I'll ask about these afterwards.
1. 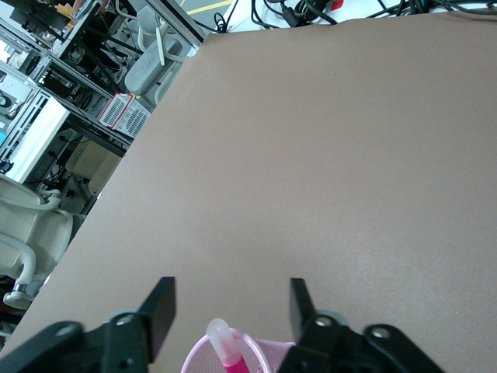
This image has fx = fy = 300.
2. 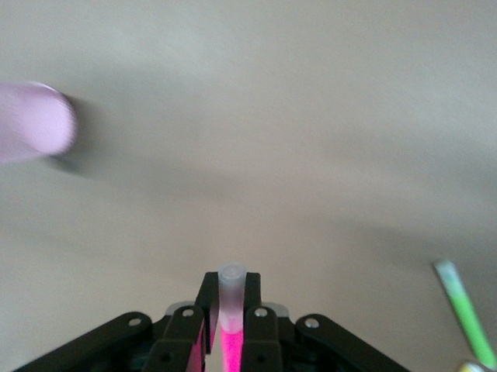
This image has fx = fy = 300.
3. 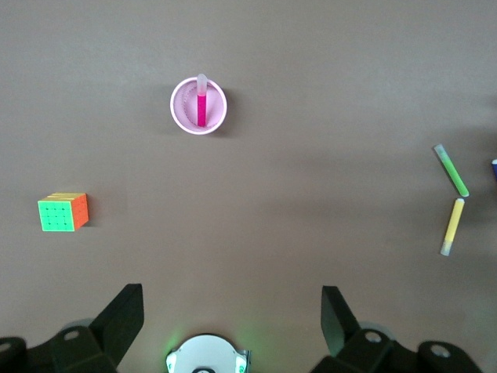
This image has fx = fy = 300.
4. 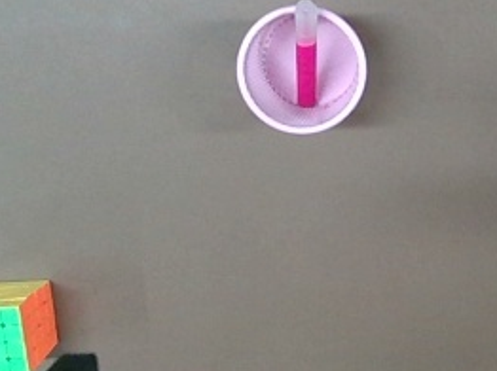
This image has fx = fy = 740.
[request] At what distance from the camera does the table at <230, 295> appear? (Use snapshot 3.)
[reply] Approximately 0.686 meters.
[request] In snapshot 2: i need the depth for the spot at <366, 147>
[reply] Around 0.294 meters.
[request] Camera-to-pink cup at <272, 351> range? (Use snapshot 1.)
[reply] The camera is 0.216 meters from the pink cup at <272, 351>.
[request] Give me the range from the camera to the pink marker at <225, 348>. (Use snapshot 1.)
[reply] Approximately 0.186 meters.
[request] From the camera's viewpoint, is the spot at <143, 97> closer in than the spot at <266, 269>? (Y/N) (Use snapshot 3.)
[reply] Y
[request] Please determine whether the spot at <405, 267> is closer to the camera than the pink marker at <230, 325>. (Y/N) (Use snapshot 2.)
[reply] N
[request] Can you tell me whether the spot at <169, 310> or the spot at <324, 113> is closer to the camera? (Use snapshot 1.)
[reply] The spot at <169, 310> is nearer the lens.
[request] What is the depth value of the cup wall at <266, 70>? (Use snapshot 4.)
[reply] Depth: 0.589 meters.
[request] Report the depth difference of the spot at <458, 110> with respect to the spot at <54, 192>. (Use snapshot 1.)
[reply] Looks like -1.338 meters.
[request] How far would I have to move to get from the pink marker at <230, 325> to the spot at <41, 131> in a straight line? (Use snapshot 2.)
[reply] My estimate is 0.289 meters.
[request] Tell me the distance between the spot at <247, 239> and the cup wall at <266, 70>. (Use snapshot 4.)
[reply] Straight line: 0.149 meters.
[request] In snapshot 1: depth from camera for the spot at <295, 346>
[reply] Around 0.091 meters.
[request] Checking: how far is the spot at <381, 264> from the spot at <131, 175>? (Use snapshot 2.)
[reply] Estimated: 0.299 meters.
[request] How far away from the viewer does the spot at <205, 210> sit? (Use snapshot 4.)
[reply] The camera is 0.644 meters from the spot at <205, 210>.
